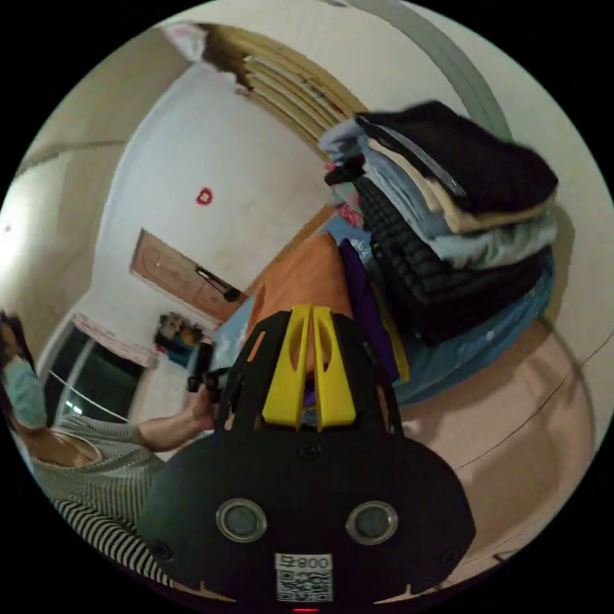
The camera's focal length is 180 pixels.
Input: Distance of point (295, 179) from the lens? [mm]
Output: 1990 mm
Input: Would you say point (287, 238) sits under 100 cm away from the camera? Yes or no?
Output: no
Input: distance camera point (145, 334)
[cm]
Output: 314.1 cm
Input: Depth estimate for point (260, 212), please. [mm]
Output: 2235 mm
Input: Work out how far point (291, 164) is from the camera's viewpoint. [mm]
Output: 1835 mm
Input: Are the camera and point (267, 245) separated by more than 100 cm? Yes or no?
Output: yes
